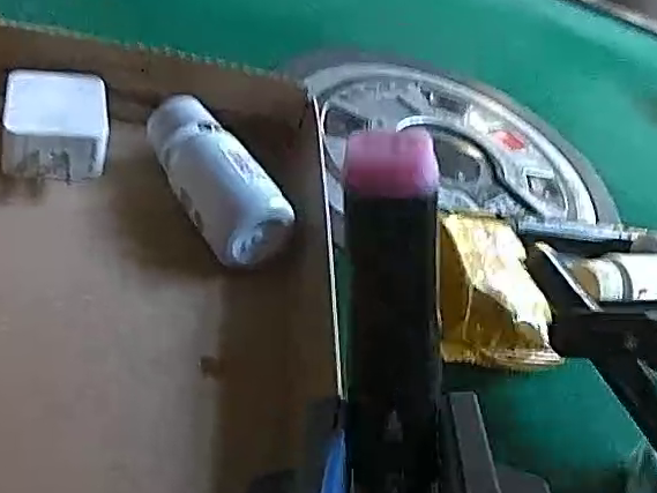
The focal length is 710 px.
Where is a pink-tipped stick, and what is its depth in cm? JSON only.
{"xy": [392, 308], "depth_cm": 10.3}
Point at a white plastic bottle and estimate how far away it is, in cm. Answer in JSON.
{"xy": [224, 199], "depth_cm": 26.5}
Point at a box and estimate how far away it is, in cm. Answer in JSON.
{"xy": [120, 54], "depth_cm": 30.5}
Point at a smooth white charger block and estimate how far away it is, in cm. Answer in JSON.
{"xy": [57, 141], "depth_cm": 26.4}
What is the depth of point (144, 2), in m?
0.42
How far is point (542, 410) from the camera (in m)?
0.29
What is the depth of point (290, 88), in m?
0.33
